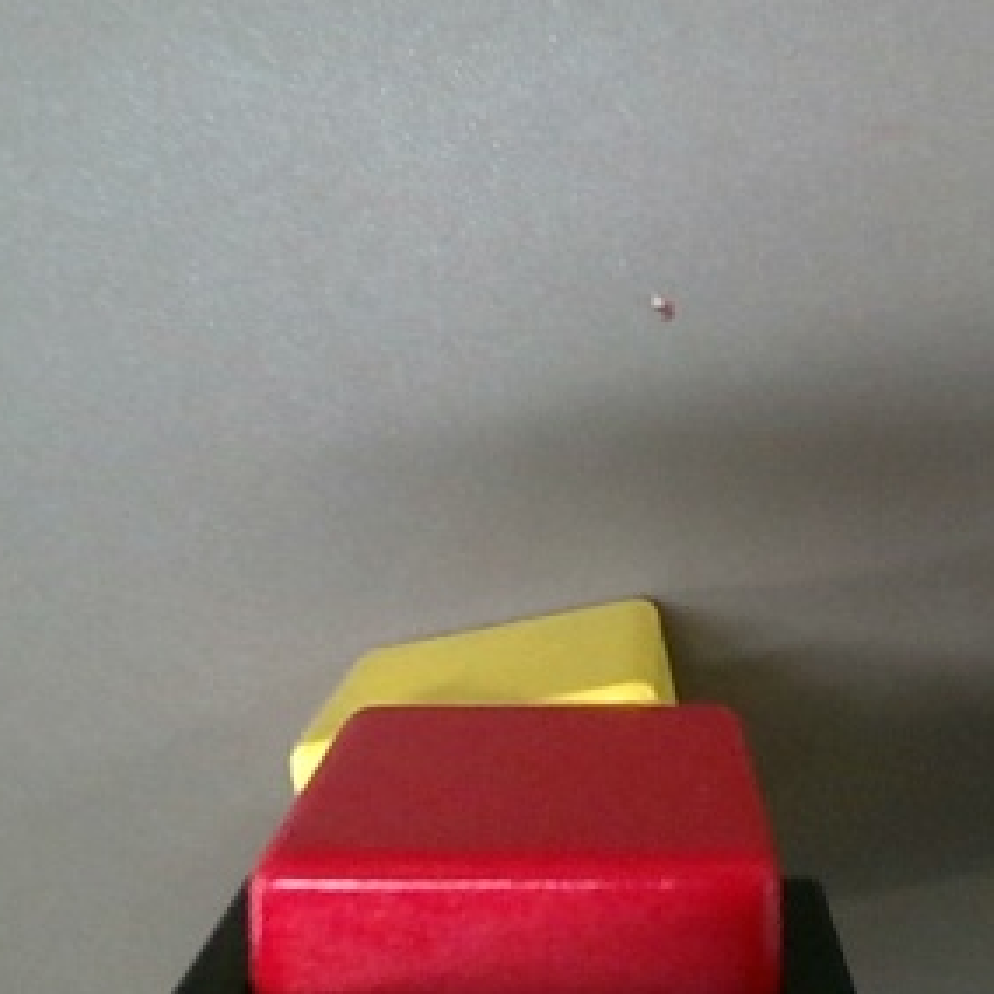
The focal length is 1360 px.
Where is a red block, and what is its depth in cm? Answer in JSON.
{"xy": [509, 985], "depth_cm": 12.4}
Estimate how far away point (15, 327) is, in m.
0.217
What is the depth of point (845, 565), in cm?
21.8
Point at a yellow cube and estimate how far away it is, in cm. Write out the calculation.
Position in the image: (488, 677)
Edge pixels: (302, 728), (667, 643)
Size in the image = sqrt((667 - 302)^2 + (728 - 643)^2) = 375 px
Actual size ≈ 5.4 cm
Depth = focal length * actual size / size in the image = 1360 * 5.4 / 375 = 19.6 cm
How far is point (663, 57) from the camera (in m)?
0.207
